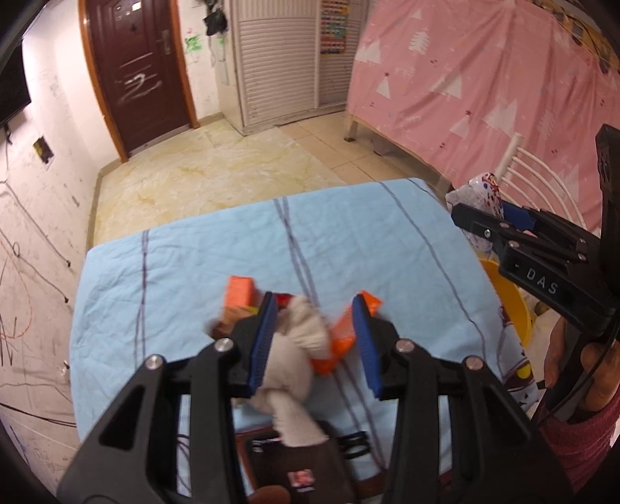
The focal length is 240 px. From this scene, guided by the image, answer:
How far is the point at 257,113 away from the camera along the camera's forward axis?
1780 mm

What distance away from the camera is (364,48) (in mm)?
1196

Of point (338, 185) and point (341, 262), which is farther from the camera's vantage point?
point (338, 185)

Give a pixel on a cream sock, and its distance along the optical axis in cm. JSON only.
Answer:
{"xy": [298, 349], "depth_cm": 16.2}

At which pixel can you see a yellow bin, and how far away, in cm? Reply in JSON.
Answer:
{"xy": [508, 302], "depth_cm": 38.2}

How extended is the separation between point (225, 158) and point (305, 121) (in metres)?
0.87

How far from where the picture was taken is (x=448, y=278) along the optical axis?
0.863 feet

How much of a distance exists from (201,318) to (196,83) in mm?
2404

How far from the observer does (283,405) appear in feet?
0.47

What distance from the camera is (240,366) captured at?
0.07 metres

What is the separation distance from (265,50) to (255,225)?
6.028 ft

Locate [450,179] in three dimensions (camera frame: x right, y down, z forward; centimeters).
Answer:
(79.9, -38.2, 119.9)

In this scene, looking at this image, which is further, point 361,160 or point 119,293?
point 361,160

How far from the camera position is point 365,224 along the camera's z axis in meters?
0.31

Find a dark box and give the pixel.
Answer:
[298,473]

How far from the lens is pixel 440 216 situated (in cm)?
32.2

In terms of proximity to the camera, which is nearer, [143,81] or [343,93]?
[143,81]

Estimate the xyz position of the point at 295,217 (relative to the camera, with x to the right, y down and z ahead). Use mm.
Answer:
(-24, -36, 311)

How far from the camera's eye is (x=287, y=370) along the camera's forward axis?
152 mm

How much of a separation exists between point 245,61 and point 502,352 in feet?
6.69
